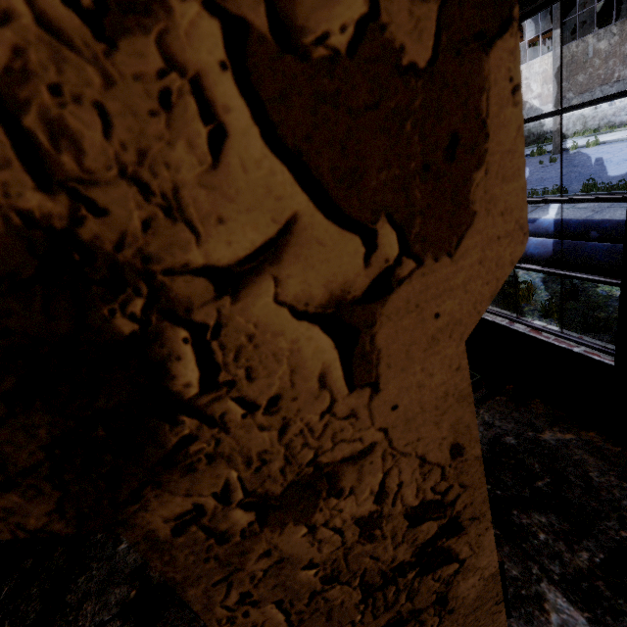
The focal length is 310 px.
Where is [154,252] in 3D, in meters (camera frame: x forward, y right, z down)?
(0.31, -0.16, -0.06)

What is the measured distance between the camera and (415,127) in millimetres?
368

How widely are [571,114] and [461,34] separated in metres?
29.2

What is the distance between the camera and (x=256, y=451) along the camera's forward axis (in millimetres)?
425

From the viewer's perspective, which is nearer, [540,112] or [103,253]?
[103,253]

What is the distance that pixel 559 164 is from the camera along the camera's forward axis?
52.2 ft

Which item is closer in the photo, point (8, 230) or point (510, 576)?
point (8, 230)

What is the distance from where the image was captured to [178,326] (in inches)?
13.5

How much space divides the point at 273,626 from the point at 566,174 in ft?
60.8

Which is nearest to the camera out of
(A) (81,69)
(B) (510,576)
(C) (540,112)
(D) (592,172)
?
(A) (81,69)

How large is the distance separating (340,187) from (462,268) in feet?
0.73

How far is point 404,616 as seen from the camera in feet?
2.23

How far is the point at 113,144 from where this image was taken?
28 centimetres

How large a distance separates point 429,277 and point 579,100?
2901cm

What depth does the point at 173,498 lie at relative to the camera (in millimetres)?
404

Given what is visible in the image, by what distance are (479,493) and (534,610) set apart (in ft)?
10.2

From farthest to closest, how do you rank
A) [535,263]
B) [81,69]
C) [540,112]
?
[540,112], [535,263], [81,69]

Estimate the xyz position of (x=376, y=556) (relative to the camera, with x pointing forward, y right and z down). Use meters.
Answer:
(0.58, 0.12, 0.45)

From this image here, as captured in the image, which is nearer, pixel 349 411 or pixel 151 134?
pixel 151 134

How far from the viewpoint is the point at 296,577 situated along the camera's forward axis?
53 centimetres

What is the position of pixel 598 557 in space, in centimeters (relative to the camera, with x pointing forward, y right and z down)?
(266, 242, 208)

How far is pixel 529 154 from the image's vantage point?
20.4 meters

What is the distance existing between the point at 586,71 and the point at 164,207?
29.0 m
